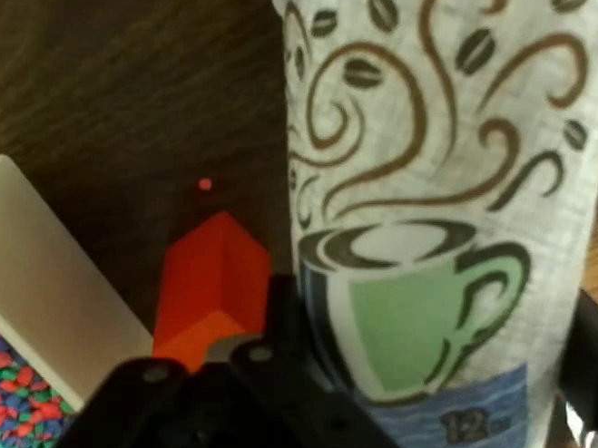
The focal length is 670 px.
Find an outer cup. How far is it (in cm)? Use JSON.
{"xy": [455, 41], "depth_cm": 11.1}
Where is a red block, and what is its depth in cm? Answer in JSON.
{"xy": [217, 263], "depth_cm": 21.7}
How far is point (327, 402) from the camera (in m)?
0.100
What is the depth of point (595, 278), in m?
0.279
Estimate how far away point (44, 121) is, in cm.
22.5
